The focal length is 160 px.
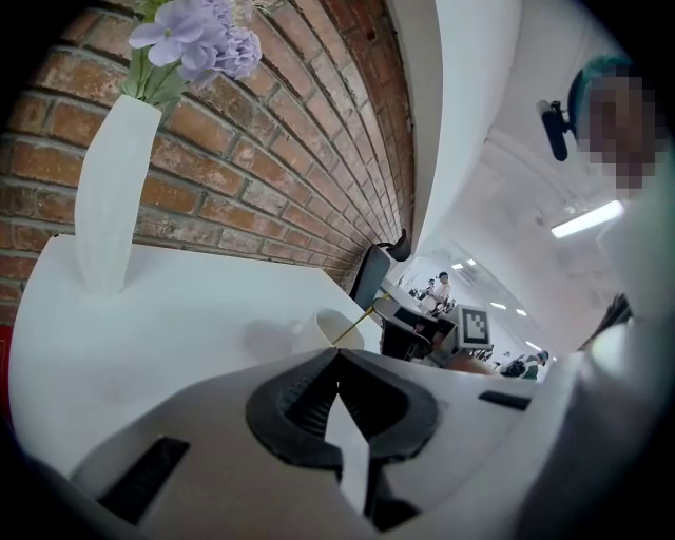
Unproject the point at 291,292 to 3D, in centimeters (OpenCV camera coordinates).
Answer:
(-12.4, 6.2, 42.2)

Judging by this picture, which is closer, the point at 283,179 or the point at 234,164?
the point at 234,164

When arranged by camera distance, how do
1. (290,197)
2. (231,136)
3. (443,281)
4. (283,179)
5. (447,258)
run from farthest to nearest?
(447,258) > (443,281) > (290,197) > (283,179) > (231,136)

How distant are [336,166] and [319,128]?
0.129m

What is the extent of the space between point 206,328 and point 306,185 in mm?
386

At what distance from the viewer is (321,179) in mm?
409

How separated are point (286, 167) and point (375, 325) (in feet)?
1.970

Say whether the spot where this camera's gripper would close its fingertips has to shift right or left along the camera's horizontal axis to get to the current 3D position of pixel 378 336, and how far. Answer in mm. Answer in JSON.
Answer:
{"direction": "right", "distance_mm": 137}

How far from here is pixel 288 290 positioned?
0.419 meters

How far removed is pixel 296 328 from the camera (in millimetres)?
322

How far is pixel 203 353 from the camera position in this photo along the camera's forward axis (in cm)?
15.8

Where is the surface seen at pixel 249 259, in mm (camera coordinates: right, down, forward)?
(-239, -27, 403)

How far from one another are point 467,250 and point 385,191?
9.337ft

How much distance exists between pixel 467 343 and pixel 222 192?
48.5 cm

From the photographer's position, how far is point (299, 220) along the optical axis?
1.505ft

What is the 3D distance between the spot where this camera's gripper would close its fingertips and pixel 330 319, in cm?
18.7

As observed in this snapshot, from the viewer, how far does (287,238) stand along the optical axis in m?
0.475

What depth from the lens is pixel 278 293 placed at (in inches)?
14.92

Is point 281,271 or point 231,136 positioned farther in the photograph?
point 281,271

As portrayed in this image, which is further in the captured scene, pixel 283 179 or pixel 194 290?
pixel 283 179

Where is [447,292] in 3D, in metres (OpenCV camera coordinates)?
(2.328, 0.482, 2.952)

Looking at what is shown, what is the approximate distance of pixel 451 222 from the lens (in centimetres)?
260.6

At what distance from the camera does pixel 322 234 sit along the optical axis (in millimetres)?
595

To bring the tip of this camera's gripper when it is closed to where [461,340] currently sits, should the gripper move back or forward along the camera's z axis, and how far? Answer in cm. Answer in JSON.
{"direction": "forward", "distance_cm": 6.8}

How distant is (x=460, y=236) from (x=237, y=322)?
348.1 cm

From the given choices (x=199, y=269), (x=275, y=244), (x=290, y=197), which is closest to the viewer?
(x=199, y=269)

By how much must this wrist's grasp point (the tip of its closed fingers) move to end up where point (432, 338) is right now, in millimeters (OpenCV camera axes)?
(143, 54, 108)
